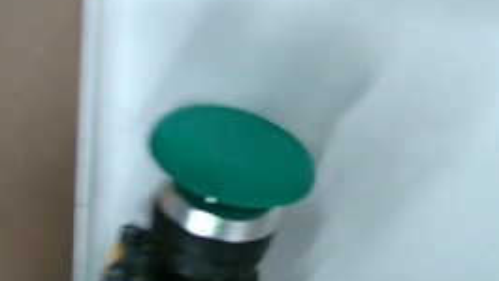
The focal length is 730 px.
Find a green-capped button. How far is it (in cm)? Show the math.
Location: (226, 157)
Endpoints: (152, 140), (314, 176)
Size in the image = sqrt((314 - 152)^2 + (176 - 140)^2) = 166 px
True size ≈ 3.8 cm
Depth = focal length * true size / size in the image = 730 * 3.8 / 166 = 16.7 cm
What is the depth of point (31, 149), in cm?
27.0
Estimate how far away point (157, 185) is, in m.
0.179
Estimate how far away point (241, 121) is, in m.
0.173
